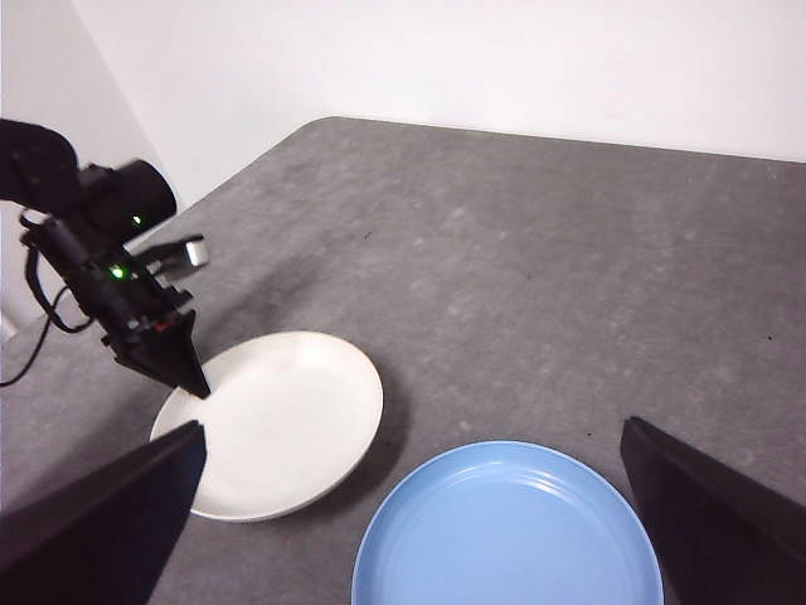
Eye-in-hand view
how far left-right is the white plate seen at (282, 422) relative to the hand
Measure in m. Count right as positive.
-0.119
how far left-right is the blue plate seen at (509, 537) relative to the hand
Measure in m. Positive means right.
0.068
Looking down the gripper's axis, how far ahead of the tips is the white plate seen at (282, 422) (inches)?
13.3
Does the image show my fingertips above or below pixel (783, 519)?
above
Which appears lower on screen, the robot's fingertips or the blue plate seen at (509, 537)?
the blue plate seen at (509, 537)
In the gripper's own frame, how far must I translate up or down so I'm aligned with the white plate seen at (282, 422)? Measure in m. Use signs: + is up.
-0.219
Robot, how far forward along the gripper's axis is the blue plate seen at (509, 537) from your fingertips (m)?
0.214
